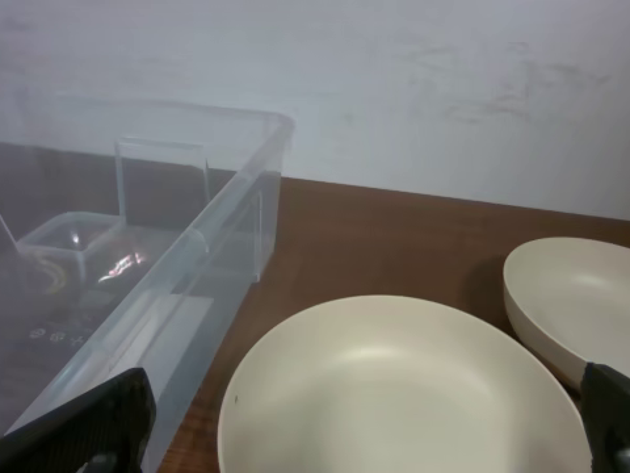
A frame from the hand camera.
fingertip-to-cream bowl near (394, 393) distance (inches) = 9
